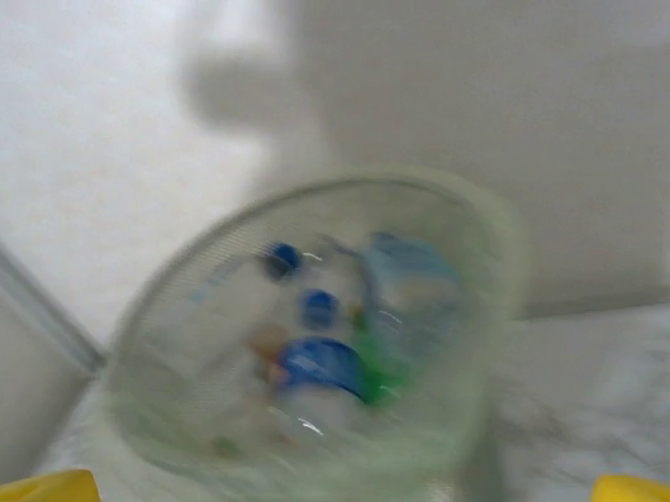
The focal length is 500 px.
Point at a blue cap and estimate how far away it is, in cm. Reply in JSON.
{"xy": [319, 304], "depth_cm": 37.7}
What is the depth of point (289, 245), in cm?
43.9
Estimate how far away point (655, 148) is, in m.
0.465
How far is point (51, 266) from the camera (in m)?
0.751
